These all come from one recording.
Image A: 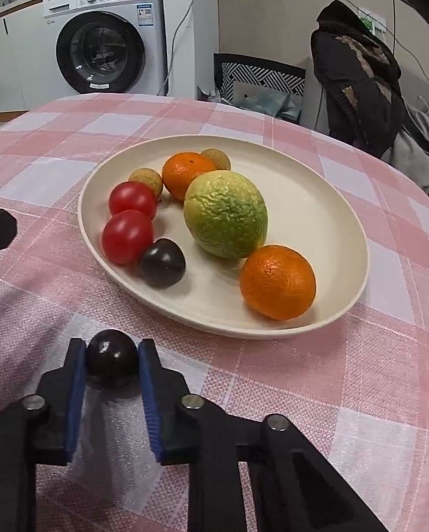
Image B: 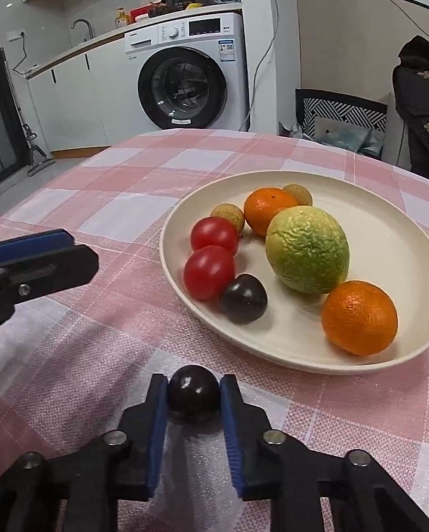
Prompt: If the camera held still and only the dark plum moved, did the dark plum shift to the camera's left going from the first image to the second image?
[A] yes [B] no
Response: [B]

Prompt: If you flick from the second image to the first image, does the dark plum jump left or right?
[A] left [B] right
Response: [A]

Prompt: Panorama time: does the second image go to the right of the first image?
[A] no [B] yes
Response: [A]

